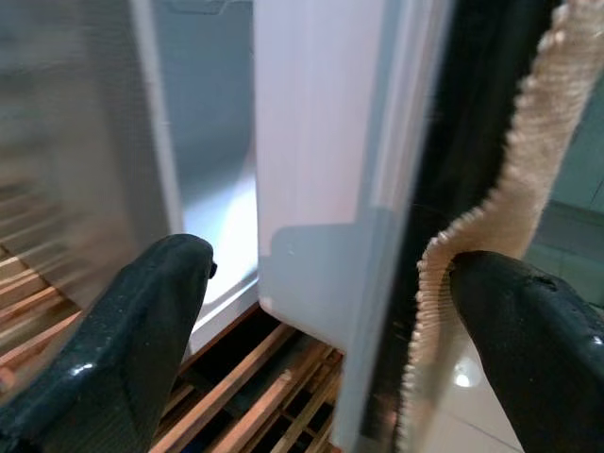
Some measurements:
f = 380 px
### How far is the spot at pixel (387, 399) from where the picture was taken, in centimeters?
13.0 cm

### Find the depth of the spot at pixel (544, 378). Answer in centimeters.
6.8 cm

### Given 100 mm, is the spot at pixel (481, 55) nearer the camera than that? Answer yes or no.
yes

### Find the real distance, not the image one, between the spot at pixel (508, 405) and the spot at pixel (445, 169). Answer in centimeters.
5.4 cm

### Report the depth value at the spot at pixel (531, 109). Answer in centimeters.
8.2 cm

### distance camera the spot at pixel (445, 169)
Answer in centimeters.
9.5 cm

